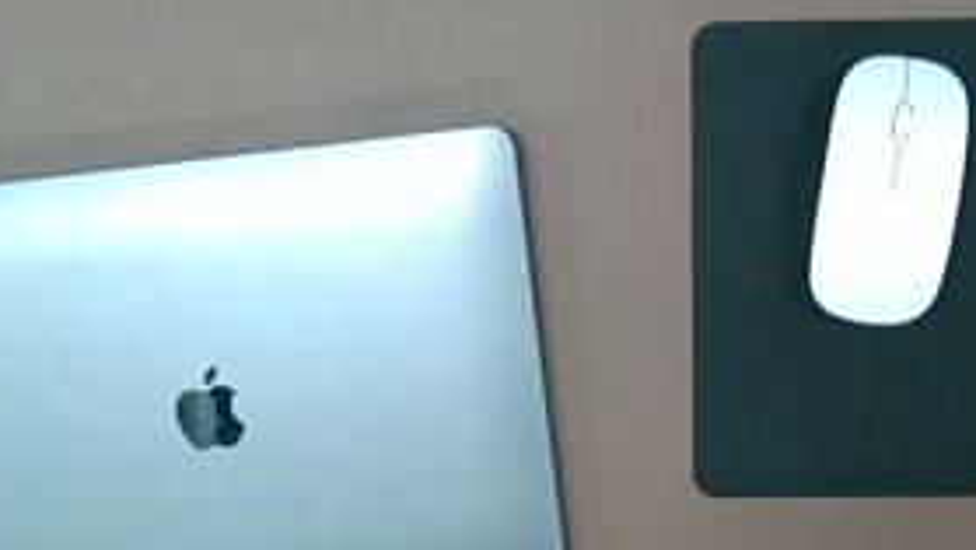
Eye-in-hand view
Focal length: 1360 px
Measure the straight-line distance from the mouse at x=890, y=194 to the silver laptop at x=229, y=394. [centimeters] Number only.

30.3

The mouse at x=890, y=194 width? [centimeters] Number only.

5.8

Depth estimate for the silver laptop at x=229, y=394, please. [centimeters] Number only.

60.7

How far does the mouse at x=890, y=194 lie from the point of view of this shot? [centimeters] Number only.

56.7

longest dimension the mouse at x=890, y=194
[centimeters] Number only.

11.2

